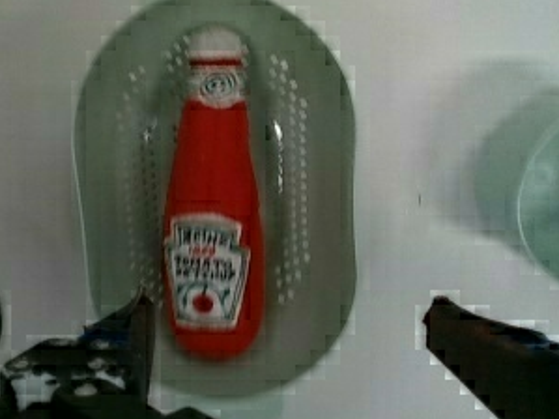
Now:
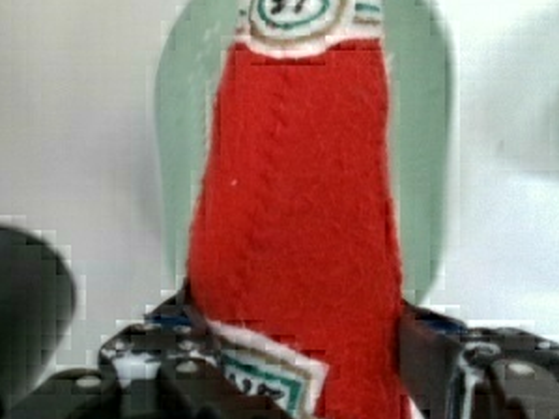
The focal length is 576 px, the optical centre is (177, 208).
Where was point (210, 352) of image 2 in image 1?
on the gripper
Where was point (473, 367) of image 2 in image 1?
on the gripper
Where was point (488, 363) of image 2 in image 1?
on the gripper
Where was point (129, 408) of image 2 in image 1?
on the gripper
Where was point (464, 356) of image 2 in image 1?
on the gripper
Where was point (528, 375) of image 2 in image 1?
on the gripper
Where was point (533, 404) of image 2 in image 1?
on the gripper
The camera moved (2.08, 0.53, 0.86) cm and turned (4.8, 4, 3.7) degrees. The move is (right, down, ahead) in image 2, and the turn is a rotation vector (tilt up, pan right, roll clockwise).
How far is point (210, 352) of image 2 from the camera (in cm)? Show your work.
Match in image 1: it moves with the camera, so can't triangulate
Depth ≈ 12.0 cm
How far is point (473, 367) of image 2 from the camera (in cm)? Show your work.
Match in image 1: it moves with the camera, so can't triangulate
Depth ≈ 11.7 cm
